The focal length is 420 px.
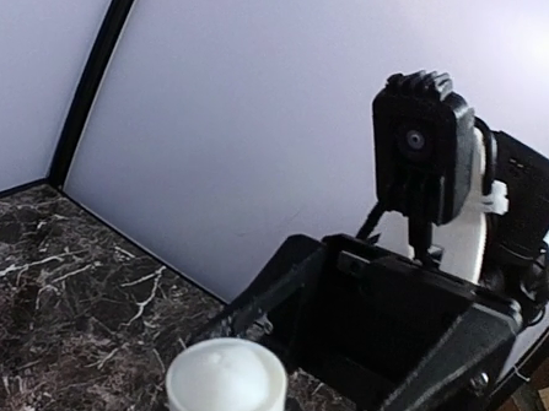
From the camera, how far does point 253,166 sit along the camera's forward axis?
72.7 cm

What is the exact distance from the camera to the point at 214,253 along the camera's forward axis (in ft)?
2.578

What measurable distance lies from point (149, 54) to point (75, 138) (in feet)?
0.770

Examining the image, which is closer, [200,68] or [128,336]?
[128,336]

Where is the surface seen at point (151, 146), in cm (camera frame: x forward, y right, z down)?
(76.2, -22.9, -11.1)

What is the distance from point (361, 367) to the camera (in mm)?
177

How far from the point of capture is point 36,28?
54.5cm

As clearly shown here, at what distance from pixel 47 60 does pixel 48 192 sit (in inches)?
10.07

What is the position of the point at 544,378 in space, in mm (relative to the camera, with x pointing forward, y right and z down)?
(2776, 2238, 1388)

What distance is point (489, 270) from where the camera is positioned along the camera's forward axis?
0.218 m

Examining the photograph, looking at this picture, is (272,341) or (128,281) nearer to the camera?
(272,341)

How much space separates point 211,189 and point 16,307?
0.399 meters

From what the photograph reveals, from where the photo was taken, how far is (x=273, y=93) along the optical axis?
68.7 centimetres

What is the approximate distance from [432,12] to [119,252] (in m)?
0.657

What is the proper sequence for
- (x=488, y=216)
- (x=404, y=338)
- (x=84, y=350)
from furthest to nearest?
(x=84, y=350) → (x=488, y=216) → (x=404, y=338)

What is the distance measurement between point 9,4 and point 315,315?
58.2 centimetres

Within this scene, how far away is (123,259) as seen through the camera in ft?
2.227

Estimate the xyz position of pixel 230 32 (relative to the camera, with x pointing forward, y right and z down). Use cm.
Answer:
(67.4, -7.0, -29.4)

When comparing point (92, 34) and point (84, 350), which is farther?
point (92, 34)

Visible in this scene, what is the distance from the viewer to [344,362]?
18.2cm

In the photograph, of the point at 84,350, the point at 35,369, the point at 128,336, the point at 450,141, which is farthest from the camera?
the point at 128,336

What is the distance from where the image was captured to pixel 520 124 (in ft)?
1.990

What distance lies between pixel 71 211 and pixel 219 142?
0.988ft
